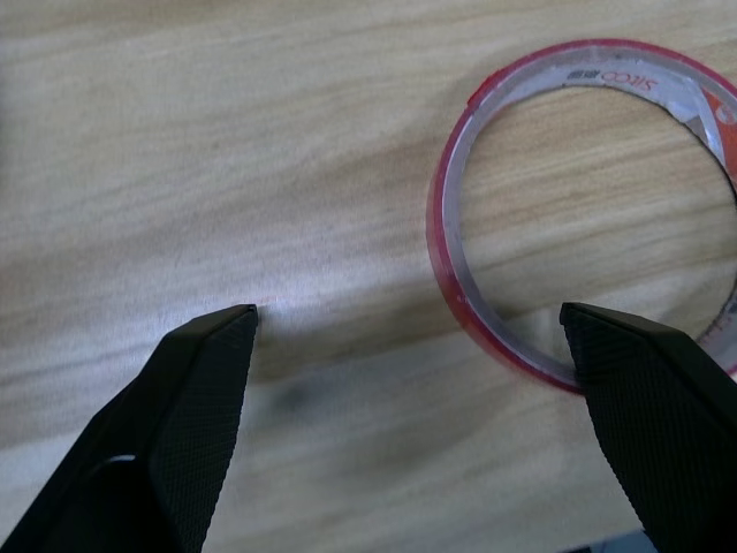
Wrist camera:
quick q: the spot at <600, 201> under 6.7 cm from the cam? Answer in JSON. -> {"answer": false}
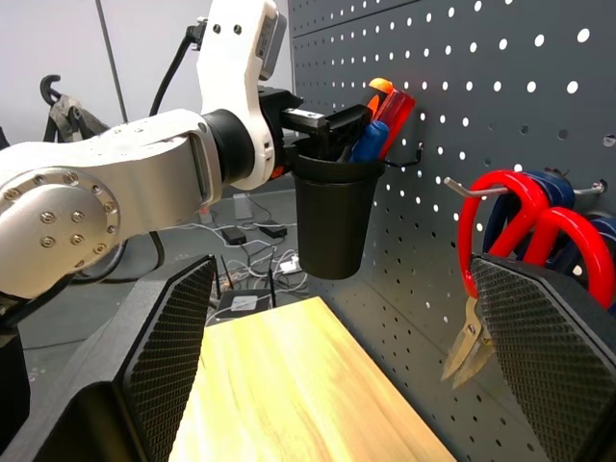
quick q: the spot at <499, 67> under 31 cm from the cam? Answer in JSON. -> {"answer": true}
